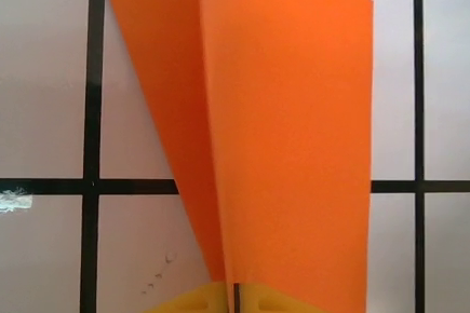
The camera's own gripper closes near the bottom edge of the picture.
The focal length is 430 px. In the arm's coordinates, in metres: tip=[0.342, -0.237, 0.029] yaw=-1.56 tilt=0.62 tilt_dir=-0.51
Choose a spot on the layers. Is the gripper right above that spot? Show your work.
Layers: pixel (284, 125)
Where the gripper would land: (207, 283)
Offset right in the picture ≈ 0.022 m
Offset up in the picture ≈ 0.043 m
Picture right, in the arm's axes = (cos(yaw), sin(yaw)) = (cos(-1.56), sin(-1.56)) = (0.011, -1.000)
Picture up, in the arm's axes = (-sin(yaw), cos(yaw)) = (1.000, 0.011)
Move = offset right × picture right + offset up × picture up = 0.022 × (0.011, -1.000) + 0.043 × (1.000, 0.011) = (0.043, -0.022) m
New position = tip + move = (0.342, -0.237) + (0.043, -0.022) = (0.385, -0.259) m
Length of the move = √(0.043² + (-0.022)²) = 0.048 m
Lined up (within 0.02 m)? 0.048 ≥ 0.02, so no
